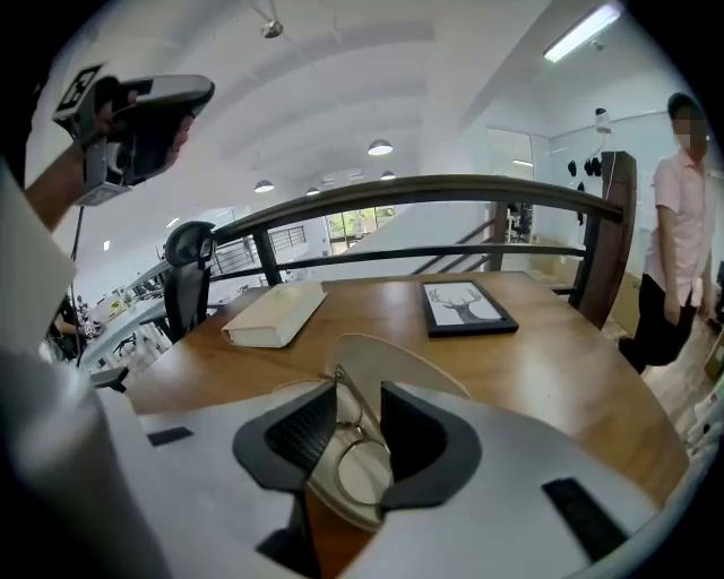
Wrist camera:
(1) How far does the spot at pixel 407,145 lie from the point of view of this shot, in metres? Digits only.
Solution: 4.042
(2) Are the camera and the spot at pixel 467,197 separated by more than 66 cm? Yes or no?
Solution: No.
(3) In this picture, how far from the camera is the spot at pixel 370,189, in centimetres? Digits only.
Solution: 44.8
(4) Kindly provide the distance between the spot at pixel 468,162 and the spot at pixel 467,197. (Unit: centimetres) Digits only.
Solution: 278.2
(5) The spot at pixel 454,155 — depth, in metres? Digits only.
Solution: 2.415
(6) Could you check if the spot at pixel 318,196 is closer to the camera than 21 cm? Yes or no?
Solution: No.
